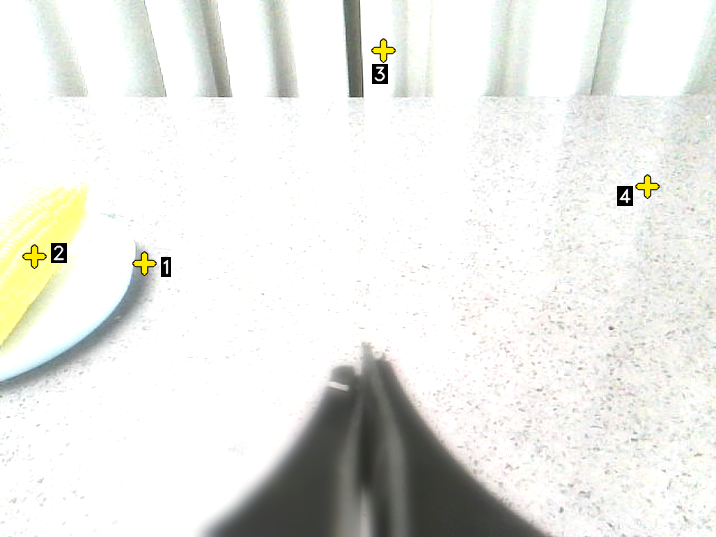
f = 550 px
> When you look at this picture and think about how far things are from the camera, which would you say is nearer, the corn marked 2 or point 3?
The corn marked 2, it seems.
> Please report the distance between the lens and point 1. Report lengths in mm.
About 419 millimeters.
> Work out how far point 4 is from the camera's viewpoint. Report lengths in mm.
The depth is 476 millimeters.
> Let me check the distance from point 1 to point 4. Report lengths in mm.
I get 418 millimeters.
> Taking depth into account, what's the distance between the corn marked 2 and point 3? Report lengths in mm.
About 465 millimeters apart.
